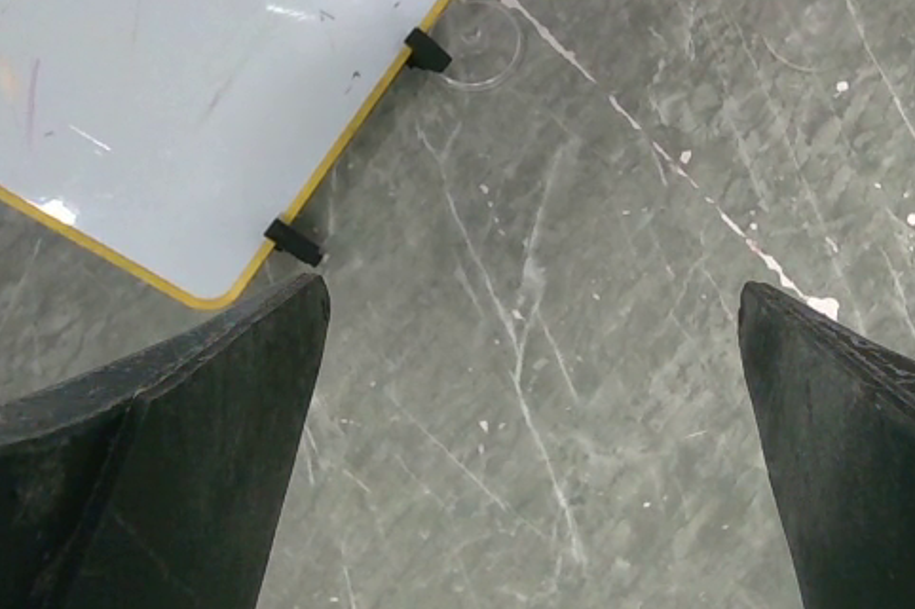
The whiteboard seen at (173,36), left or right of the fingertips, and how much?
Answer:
21 cm to the left
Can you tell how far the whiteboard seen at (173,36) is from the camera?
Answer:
42 cm
